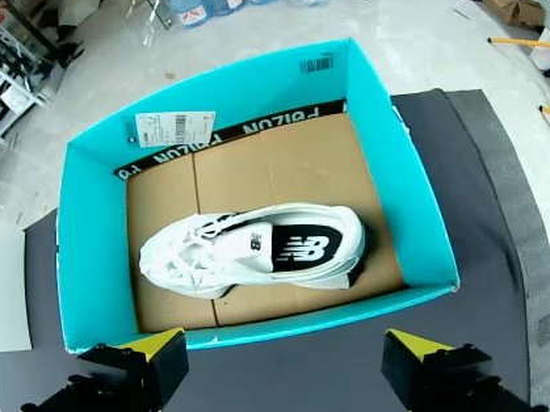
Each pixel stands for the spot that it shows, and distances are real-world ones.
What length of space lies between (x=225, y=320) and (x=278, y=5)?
2230 mm

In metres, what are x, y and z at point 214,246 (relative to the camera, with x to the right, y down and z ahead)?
(-0.065, 0.042, 0.291)

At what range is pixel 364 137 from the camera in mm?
349

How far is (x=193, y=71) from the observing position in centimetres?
163.9

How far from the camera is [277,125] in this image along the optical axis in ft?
1.349

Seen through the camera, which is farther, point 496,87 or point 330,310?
point 496,87

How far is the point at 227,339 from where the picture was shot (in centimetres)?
19.5

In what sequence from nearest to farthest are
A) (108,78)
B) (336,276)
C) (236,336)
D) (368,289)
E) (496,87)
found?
(236,336), (336,276), (368,289), (496,87), (108,78)

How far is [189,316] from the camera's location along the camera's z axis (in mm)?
352

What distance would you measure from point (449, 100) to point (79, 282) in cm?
63.0

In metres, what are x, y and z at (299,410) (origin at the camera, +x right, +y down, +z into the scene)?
(0.031, 0.267, 0.290)

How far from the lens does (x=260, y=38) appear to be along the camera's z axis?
1.627 m

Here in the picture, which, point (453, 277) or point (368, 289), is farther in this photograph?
point (368, 289)

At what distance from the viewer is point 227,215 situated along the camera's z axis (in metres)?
0.312

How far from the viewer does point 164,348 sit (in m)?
0.086

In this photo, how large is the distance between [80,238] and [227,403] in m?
0.304

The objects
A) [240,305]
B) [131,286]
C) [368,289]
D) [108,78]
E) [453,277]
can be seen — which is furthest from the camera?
[108,78]

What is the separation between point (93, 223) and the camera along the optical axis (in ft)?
1.104

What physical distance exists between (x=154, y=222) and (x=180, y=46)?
1947mm

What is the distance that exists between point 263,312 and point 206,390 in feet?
0.488

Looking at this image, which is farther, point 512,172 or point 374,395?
point 512,172

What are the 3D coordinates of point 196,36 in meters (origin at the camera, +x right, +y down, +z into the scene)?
(-0.615, -1.333, 1.792)

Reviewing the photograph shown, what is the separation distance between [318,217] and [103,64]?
2824 millimetres
